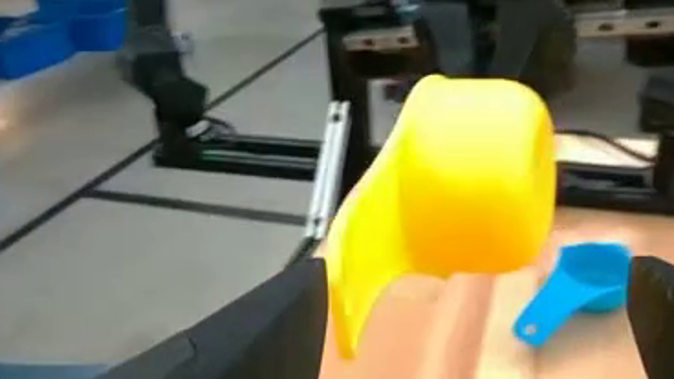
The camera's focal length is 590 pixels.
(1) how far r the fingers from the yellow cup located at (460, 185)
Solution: around 6.2 cm
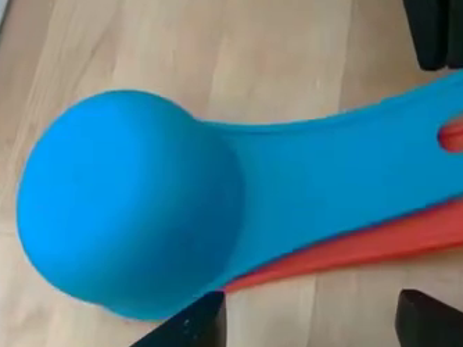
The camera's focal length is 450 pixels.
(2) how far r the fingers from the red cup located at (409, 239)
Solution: around 3.2 cm
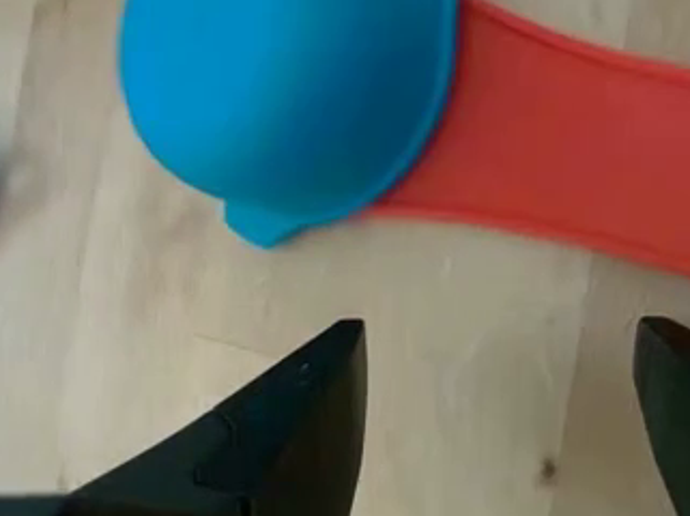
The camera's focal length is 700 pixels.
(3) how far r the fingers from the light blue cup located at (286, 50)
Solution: around 6.2 cm
